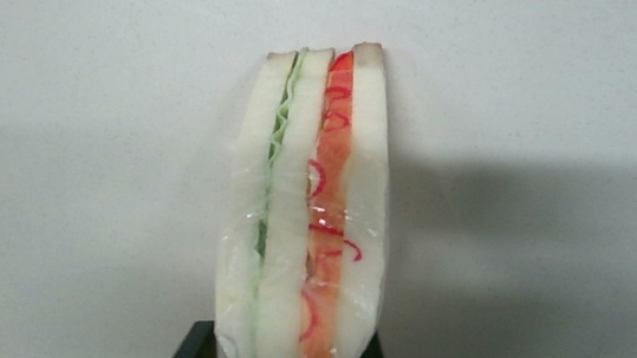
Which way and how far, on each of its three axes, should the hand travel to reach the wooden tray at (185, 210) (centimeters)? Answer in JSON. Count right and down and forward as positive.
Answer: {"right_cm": null, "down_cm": null, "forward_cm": null}
